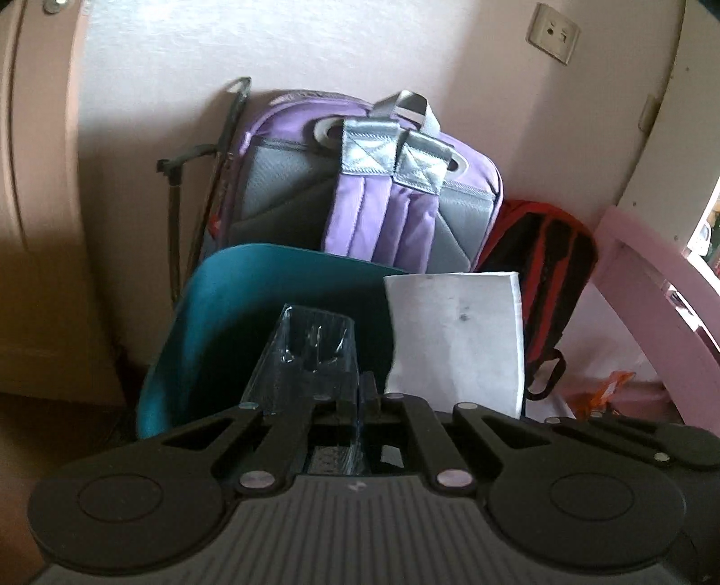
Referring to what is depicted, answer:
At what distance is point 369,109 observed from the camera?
0.271 metres

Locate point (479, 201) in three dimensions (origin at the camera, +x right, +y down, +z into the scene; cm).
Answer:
(13.6, -10.6, 34.3)

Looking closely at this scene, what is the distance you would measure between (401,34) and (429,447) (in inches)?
20.09

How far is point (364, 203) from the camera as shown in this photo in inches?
11.94

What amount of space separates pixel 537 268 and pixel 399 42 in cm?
42.6

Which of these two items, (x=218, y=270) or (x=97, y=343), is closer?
(x=218, y=270)

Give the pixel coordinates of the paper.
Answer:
[455,341]

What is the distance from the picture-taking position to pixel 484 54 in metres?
0.380

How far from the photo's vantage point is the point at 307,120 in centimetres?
26.9

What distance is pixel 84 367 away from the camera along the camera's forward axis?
1.972ft

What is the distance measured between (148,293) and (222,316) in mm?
467

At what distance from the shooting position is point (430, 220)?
12.74 inches

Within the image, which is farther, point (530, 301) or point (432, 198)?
point (530, 301)

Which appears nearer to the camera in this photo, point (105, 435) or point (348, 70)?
point (348, 70)

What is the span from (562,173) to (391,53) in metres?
0.361

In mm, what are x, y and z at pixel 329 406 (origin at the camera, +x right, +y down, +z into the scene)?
(-8, 33, 97)

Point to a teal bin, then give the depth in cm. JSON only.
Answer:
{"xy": [216, 315], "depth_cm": 27.8}

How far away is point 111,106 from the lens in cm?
38.0

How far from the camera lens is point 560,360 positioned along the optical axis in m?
0.586
